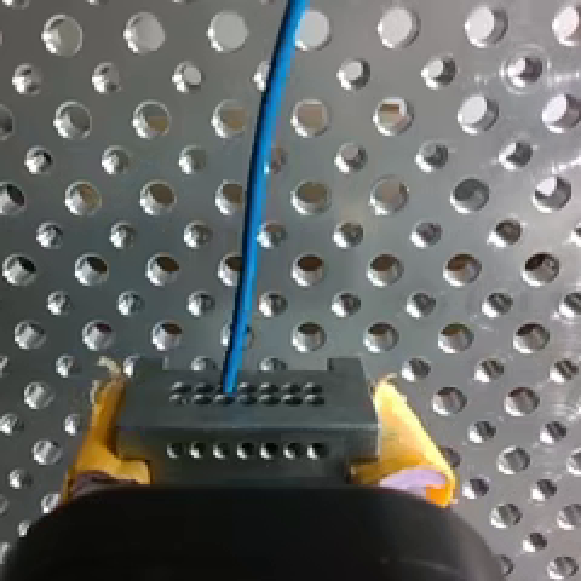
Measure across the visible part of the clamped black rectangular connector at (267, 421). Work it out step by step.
Physical span ≈ 4.4 cm
Endpoints: (117, 421), (376, 421)
Apparent span = 376 - 117 = 259 px
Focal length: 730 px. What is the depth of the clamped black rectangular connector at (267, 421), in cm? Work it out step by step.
Distance from the camera = focal length * physical span / apparent span = 730 * 4.4 / 259 = 12.4 cm
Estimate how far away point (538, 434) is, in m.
0.213
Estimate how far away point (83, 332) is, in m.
0.209
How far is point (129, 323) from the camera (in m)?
0.207
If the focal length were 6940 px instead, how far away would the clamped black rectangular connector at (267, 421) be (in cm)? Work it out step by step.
Distance from the camera = focal length * physical span / apparent span = 6940 * 4.4 / 259 = 117.9 cm
